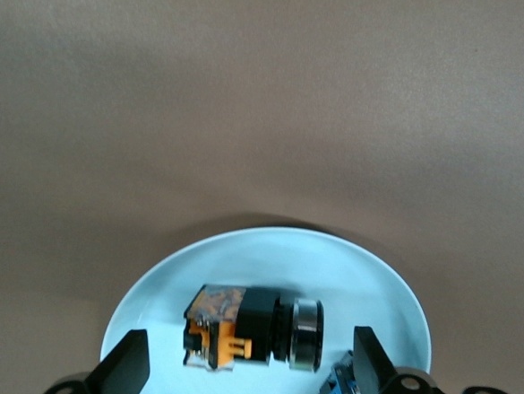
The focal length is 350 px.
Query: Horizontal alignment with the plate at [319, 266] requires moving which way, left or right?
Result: right
